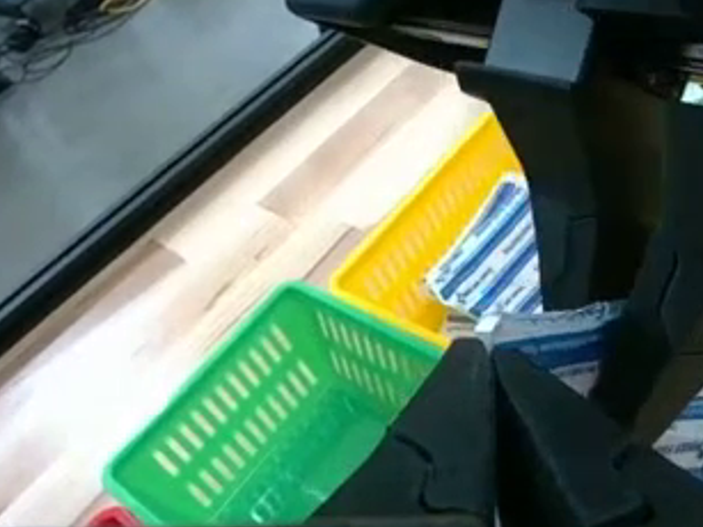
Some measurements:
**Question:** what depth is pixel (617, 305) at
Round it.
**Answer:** About 13 centimetres.

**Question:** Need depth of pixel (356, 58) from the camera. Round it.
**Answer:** About 57 centimetres.

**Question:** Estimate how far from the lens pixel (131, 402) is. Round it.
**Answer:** About 40 centimetres.

